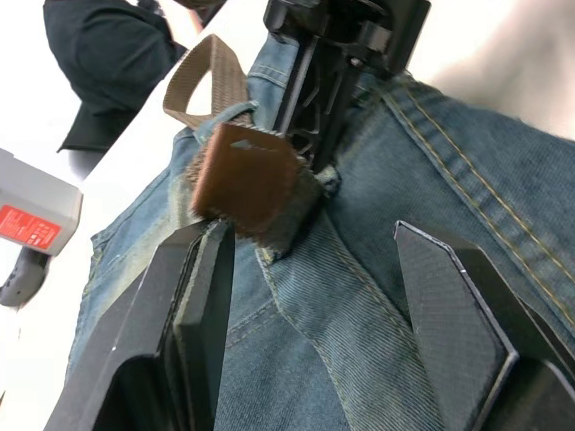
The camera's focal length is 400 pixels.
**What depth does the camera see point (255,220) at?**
approx. 12.2 centimeters

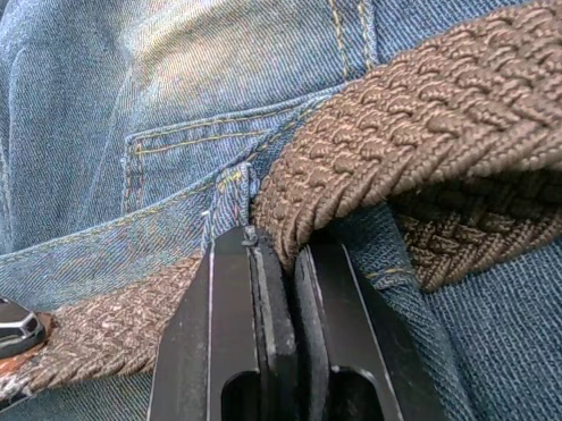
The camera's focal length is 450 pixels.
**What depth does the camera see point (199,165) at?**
approx. 12.8 centimeters

